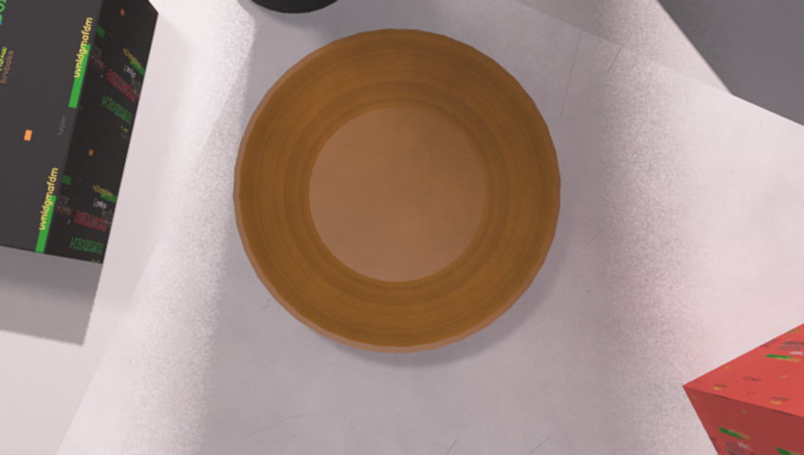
Euclidean distance the plate at pixel (396, 191) to the point at (152, 359) (centimetres) = 14.8
depth at the plate at pixel (396, 191) (centimetres) = 44.0
the point at (439, 44) distance from lens (centimetres) = 42.8
sensor-to-point at (224, 400) distance (centimetres) = 43.4
Euclidean the point at (722, 31)–the point at (336, 59) (centimetres) = 109.5
the point at (336, 59) depth from viewpoint (centimetres) = 42.9
the point at (152, 359) z distance from camera (centimetres) = 43.5
greater camera distance (the point at (465, 323), the point at (722, 31)) = point at (722, 31)
